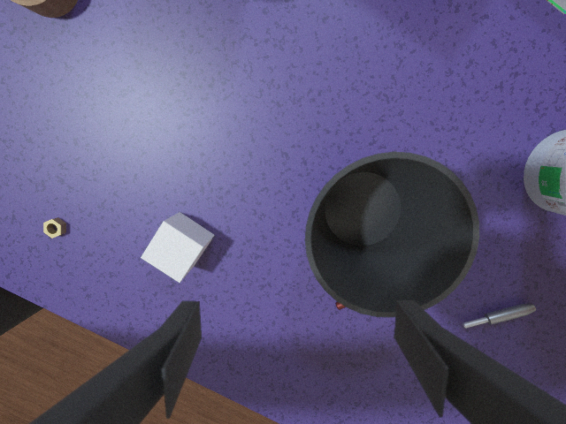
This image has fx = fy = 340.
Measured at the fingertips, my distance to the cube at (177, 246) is 5.0 in.
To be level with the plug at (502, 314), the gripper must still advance 4.5 in.
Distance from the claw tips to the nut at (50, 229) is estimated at 8.9 in.
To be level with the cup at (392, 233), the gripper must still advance 4.8 in.
